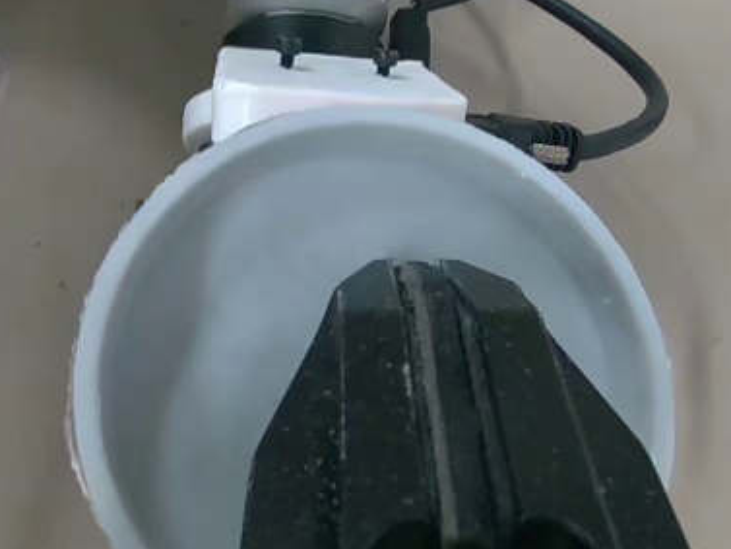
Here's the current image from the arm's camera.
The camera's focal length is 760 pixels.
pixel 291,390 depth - 69 mm
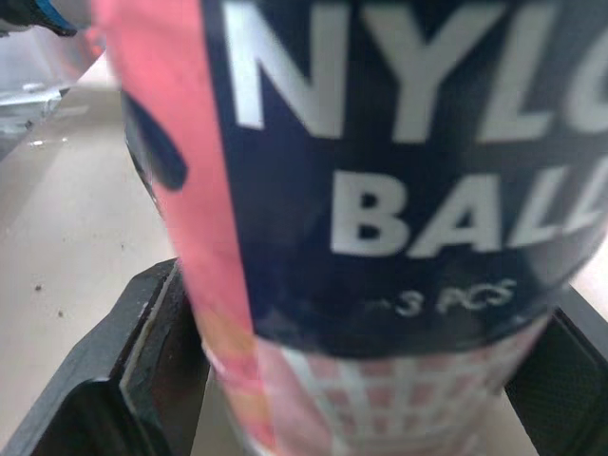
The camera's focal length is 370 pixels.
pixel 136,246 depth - 125 mm
